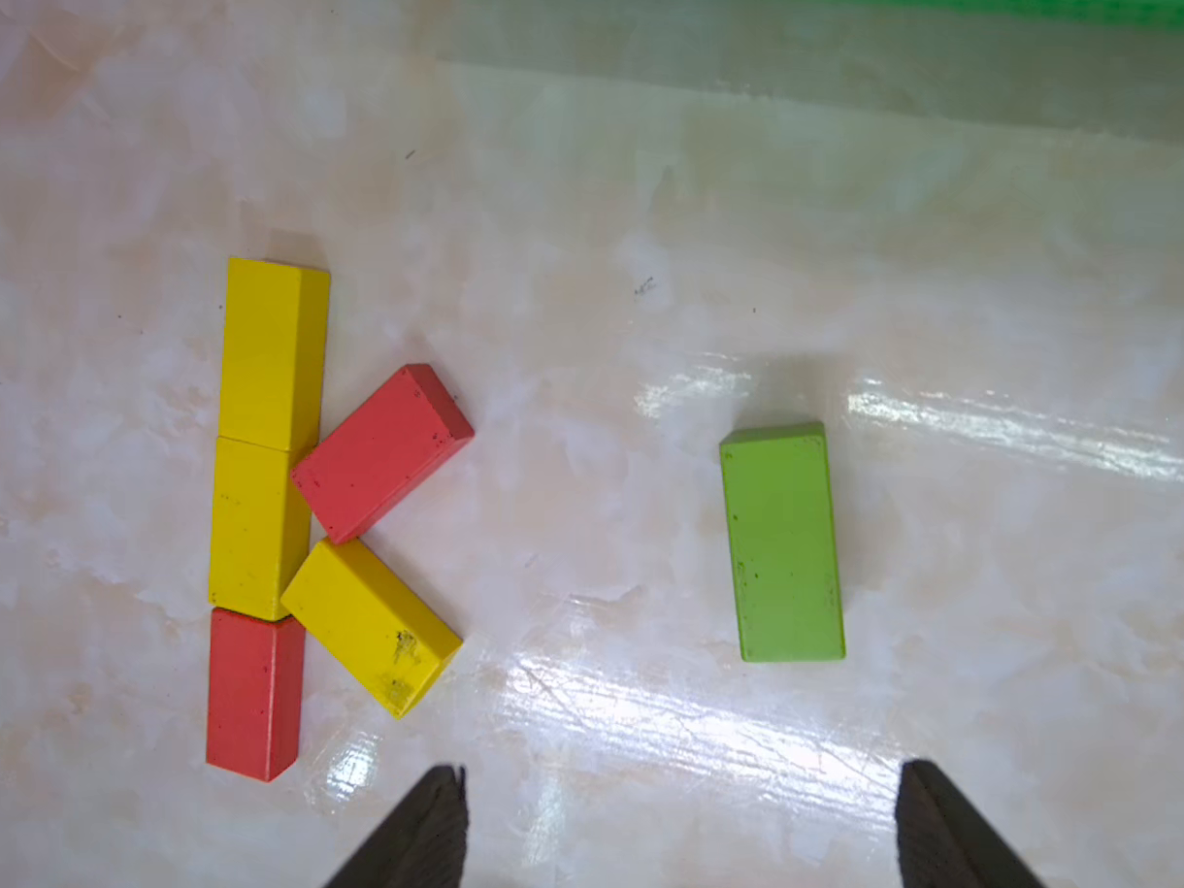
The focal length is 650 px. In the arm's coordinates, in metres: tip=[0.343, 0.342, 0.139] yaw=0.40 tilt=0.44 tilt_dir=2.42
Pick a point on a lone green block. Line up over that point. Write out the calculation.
Lone green block: at (784, 544)
Where the gripper would land: (743, 596)
Offset right in the image: about 0.012 m
Offset up in the image: about 0.016 m
Image right, in the arm's axes = (cos(yaw), sin(yaw)) = (cos(0.40), sin(0.40)) = (0.921, 0.389)
Image up, in the arm's axes = (-sin(yaw), cos(yaw)) = (-0.389, 0.921)
Move = offset right * image right + offset up * image up = 0.012 * (0.921, 0.389) + 0.016 * (-0.389, 0.921) = (0.005, 0.019) m
Target = tip + move = (0.343, 0.342) + (0.005, 0.019) = (0.348, 0.361) m
Distance to move = sqrt(0.005^2 + 0.019^2) = 0.01965 m
Lined up already (within 0.02 m)? 0.01965 < 0.02, so yes
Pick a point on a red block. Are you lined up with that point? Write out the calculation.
Red block: at (252, 692)
Where the gripper would land: (743, 596)
Offset right in the image: about -0.187 m
Offset up in the image: about -0.052 m
Image right, in the arm's axes = (cos(yaw), sin(yaw)) = (cos(0.40), sin(0.40)) = (0.921, 0.389)
Image up, in the arm's axes = (-sin(yaw), cos(yaw)) = (-0.389, 0.921)
Move = offset right * image right + offset up * image up = -0.187 * (0.921, 0.389) + (-0.052) * (-0.389, 0.921) = (-0.152, -0.121) m
Target = tip + move = (0.343, 0.342) + (-0.152, -0.121) = (0.191, 0.221) m
Distance to move = sqrt((-0.152)^2 + (-0.121)^2) = 0.194 m
Lined up (within 0.02 m)? 0.194 >= 0.02, so no
